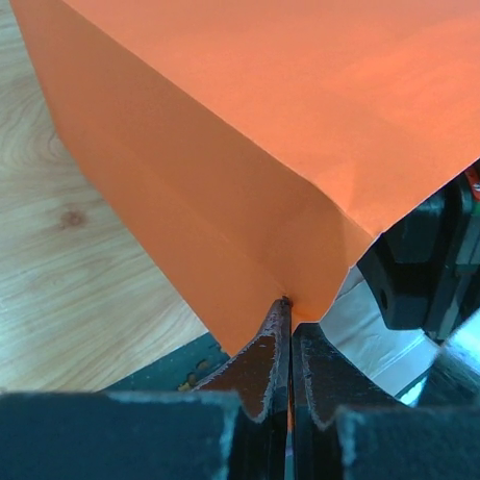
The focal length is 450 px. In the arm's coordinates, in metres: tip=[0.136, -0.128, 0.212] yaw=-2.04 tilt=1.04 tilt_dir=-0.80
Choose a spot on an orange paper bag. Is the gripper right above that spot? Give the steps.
Orange paper bag: at (267, 122)
Spot straight below the gripper: (291, 306)
Error right in the picture ~ -0.024 m
Error up in the picture ~ 0.050 m
Picture right, in the arm's axes = (cos(yaw), sin(yaw)) = (cos(-2.04), sin(-2.04)) = (-0.452, -0.892)
Picture up, in the arm's axes = (-sin(yaw), cos(yaw)) = (0.892, -0.452)
Move = error right * picture right + error up * picture up = -0.024 * (-0.452, -0.892) + 0.050 * (0.892, -0.452) = (0.055, -0.001) m
Target = tip + move = (0.136, -0.128) + (0.055, -0.001) = (0.191, -0.129) m
Distance to move = sqrt(0.055**2 + (-0.001)**2) = 0.055 m
Lined up (within 0.02 m)? 0.055 >= 0.02, so no
